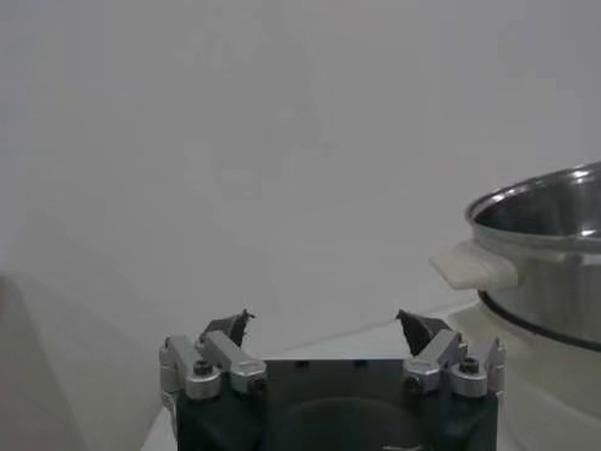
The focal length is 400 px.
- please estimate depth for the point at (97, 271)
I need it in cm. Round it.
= 64
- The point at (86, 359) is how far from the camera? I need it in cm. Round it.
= 67
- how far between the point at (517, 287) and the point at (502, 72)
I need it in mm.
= 462
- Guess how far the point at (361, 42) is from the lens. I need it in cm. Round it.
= 60
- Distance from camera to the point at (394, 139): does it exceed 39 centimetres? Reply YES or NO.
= YES
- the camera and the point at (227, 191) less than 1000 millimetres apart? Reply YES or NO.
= YES
